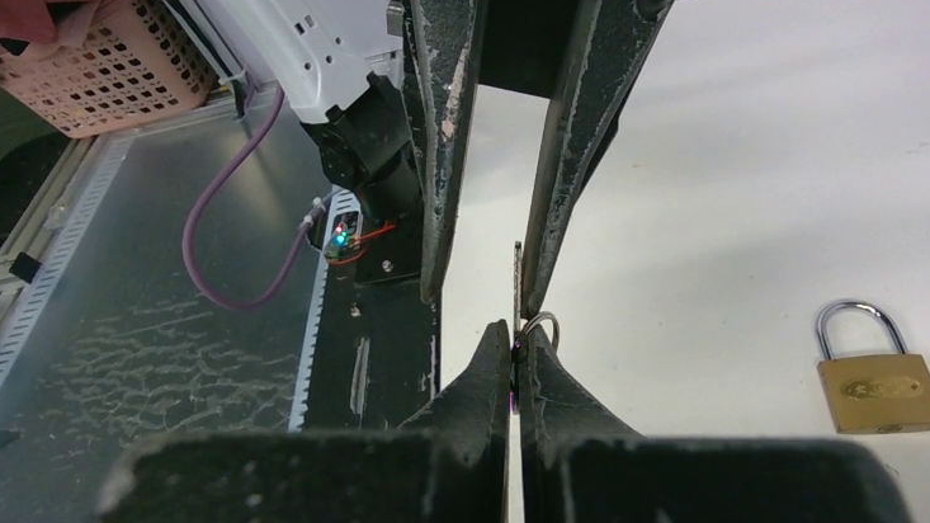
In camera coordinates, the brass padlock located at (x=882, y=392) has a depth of 36.5 cm.
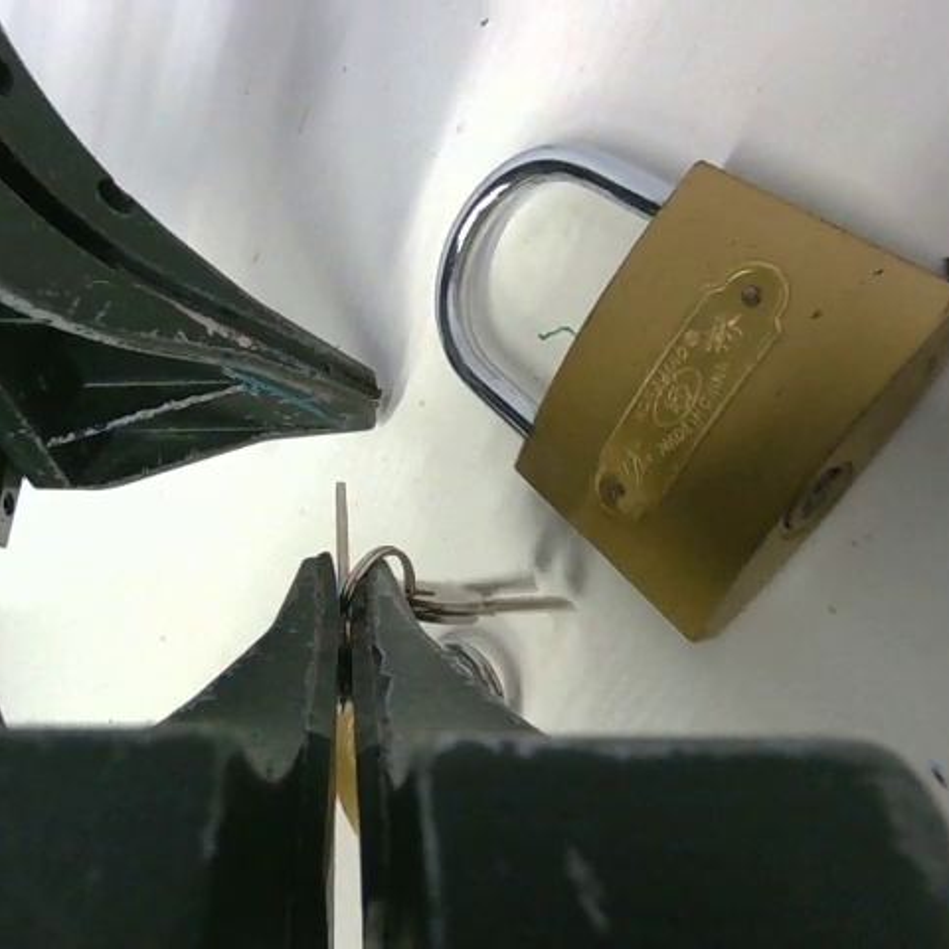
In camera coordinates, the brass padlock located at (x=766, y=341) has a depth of 13.2 cm.
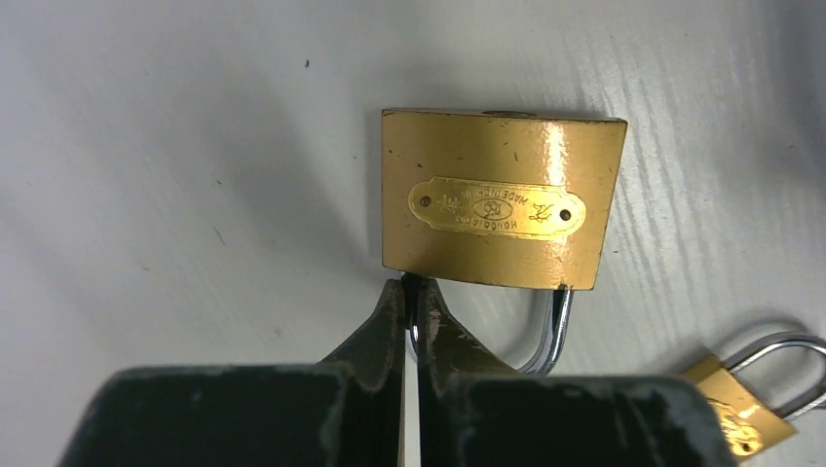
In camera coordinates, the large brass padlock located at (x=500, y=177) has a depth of 11.5 cm.
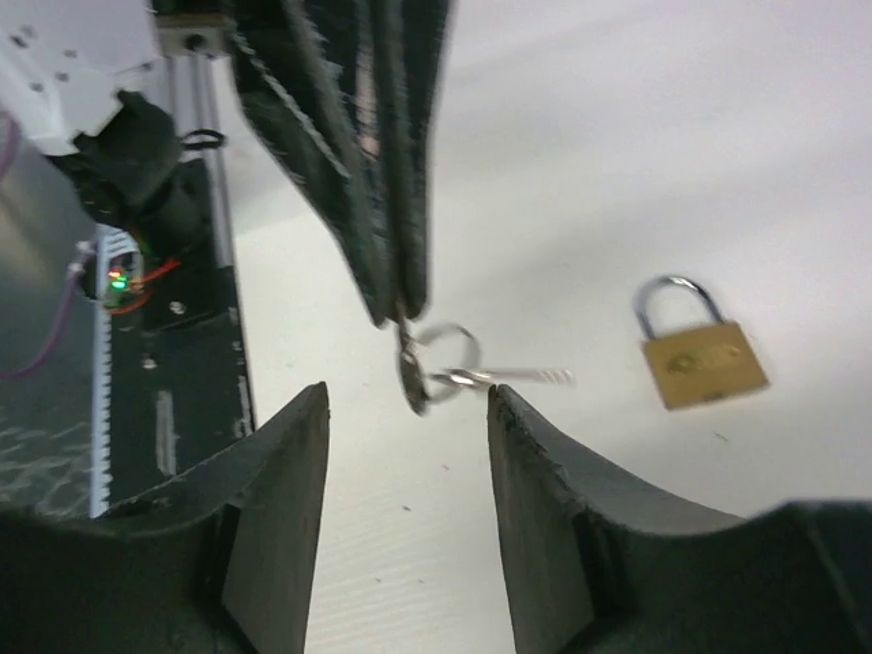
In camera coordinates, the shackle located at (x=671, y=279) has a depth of 44.6 cm.
